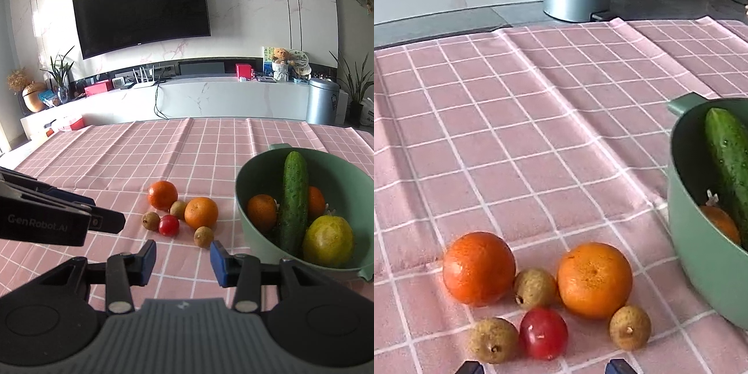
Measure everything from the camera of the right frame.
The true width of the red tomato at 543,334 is twenty-seven millimetres.
